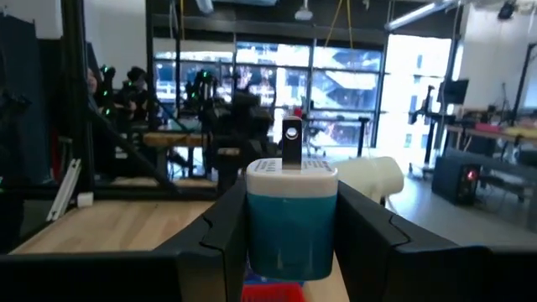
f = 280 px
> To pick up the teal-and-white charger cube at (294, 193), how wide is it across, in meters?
0.026 meters
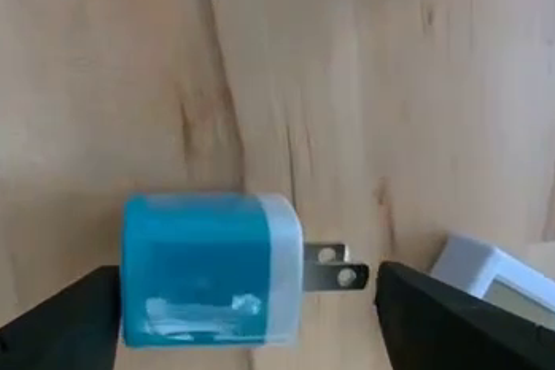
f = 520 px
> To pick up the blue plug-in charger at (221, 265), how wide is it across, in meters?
0.030 meters
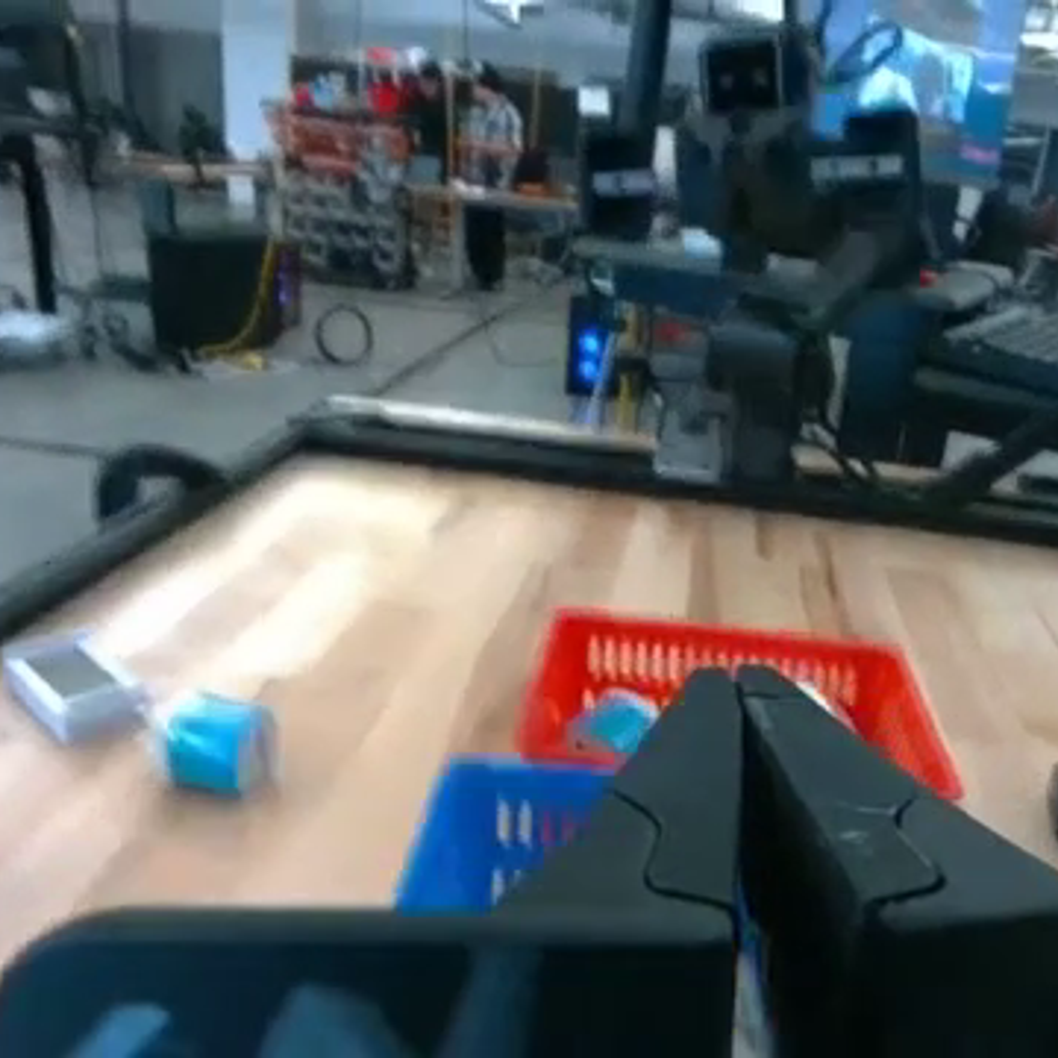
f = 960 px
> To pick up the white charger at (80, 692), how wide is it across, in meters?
0.037 meters
